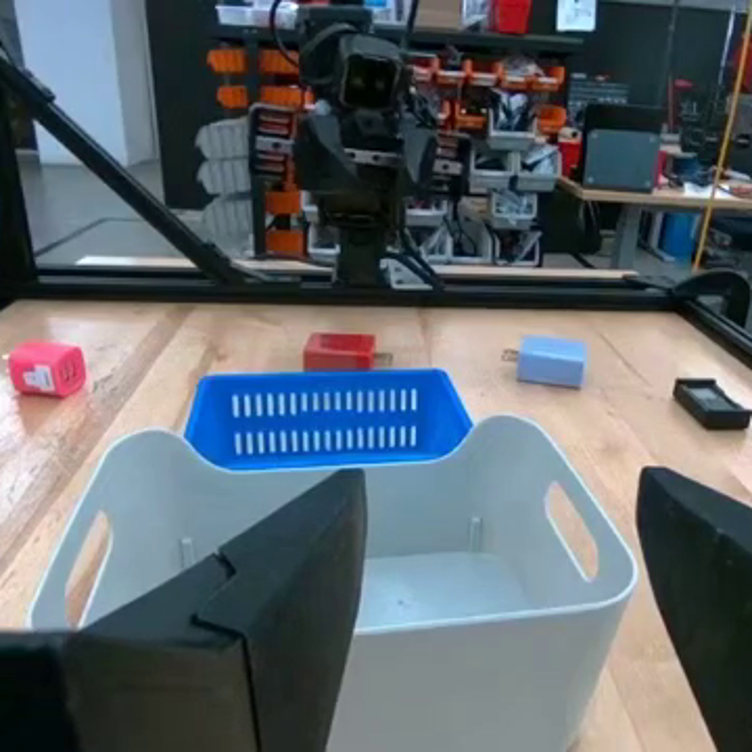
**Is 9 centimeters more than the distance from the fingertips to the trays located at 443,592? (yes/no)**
No.

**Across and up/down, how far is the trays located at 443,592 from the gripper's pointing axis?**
Left: 0.7 centimeters and down: 15.3 centimeters.

